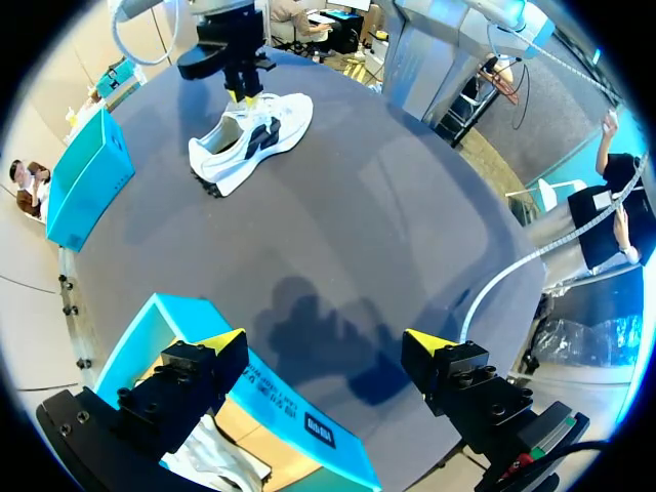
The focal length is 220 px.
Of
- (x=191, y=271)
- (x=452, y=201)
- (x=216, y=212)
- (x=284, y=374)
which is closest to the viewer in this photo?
(x=284, y=374)

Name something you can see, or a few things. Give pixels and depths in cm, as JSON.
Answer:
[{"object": "white shoe", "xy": [251, 138], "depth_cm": 32.0}, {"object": "box wall", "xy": [278, 405], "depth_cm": 21.3}]

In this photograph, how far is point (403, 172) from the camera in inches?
16.25

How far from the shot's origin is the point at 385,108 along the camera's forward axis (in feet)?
1.532

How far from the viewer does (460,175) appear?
43.1 centimetres

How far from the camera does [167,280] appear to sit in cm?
31.8

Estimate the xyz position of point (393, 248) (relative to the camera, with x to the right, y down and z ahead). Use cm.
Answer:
(11.7, -0.4, 36.8)

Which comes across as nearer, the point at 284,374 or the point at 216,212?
the point at 284,374

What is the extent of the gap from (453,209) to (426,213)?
76 millimetres

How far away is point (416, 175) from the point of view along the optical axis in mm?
414

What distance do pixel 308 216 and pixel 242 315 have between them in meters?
0.198

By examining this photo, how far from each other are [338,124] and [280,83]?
9.70 inches

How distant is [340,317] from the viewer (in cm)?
33.1

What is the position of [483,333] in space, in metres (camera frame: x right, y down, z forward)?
(0.328, 0.173, 0.341)

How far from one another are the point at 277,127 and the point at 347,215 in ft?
0.692

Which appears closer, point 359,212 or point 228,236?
point 228,236

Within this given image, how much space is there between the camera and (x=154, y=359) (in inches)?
10.30

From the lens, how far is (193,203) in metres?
0.358
